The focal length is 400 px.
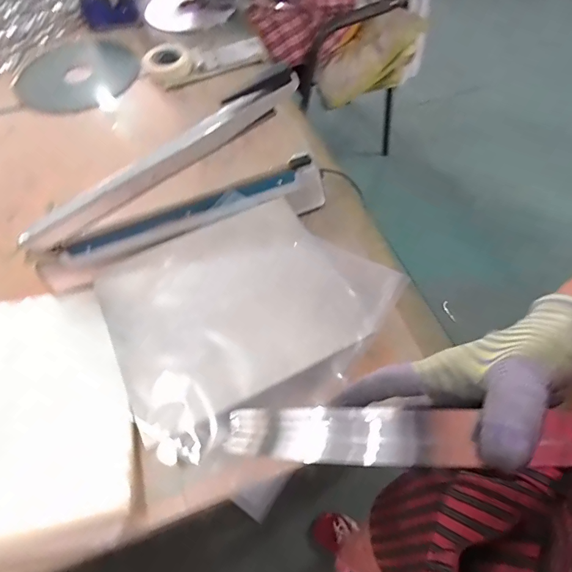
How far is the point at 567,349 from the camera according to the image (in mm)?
220

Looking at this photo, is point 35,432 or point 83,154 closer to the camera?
point 35,432

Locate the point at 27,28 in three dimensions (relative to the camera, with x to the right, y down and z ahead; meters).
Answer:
(-0.727, -0.724, 1.122)

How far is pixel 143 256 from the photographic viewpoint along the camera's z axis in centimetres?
64.2

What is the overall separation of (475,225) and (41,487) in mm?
1716

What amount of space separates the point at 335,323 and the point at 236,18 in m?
1.097

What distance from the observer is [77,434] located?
0.673m

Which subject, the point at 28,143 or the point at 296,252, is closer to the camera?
the point at 296,252

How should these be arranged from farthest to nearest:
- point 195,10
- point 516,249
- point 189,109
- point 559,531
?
1. point 516,249
2. point 195,10
3. point 189,109
4. point 559,531

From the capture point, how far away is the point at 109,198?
0.616 meters

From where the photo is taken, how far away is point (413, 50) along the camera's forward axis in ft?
4.556

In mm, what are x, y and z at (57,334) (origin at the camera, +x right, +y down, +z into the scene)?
(-406, 86, 708)

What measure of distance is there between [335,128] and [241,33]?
80.4cm

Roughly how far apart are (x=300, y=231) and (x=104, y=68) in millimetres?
908

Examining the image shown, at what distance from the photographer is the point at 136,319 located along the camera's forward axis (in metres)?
0.590

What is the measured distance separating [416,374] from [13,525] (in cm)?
61.8

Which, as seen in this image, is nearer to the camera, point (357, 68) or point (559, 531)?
point (559, 531)

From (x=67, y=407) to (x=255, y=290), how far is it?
0.384 m

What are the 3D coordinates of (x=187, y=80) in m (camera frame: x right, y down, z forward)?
(-0.254, -0.531, 1.035)

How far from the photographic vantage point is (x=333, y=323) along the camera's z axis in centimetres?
60.0

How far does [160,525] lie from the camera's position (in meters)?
0.523

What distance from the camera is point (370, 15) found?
130.0 cm

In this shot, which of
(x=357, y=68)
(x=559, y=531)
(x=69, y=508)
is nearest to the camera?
(x=559, y=531)
